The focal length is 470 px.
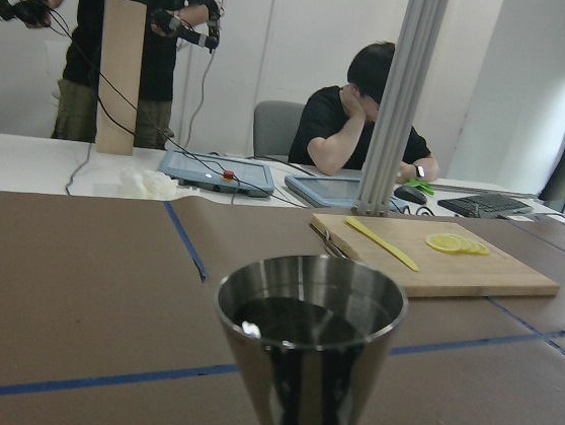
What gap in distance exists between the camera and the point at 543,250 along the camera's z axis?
103.0 cm

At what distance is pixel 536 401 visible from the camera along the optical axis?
1.612ft

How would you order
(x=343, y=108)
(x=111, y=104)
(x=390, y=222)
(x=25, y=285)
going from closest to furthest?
(x=25, y=285) < (x=390, y=222) < (x=111, y=104) < (x=343, y=108)

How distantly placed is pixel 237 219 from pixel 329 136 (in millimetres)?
727

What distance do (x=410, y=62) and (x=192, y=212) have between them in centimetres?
47.9

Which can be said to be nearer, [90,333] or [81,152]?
[90,333]

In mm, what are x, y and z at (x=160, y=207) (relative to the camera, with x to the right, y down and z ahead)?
(-222, -9, 853)

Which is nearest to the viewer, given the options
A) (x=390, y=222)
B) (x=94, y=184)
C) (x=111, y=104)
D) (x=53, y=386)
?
(x=53, y=386)

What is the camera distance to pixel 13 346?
0.422 meters

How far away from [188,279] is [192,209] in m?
0.280

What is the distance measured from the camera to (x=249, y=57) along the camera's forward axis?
2.588 metres

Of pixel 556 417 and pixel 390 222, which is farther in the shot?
pixel 390 222

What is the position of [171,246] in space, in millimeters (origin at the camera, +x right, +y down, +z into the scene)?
(-165, 51, 697)

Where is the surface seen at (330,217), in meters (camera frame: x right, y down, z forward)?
(0.091, 0.010, 0.897)

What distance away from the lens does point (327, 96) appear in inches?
60.49

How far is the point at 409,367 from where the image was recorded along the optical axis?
50.7 cm

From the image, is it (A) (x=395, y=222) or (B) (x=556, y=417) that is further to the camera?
(A) (x=395, y=222)

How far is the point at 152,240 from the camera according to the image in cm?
70.3

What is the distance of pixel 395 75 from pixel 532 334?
0.499 meters

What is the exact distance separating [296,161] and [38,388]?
4.237 feet

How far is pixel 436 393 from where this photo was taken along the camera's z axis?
47.3 centimetres

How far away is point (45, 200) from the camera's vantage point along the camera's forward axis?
0.781m

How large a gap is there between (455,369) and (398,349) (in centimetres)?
6.2
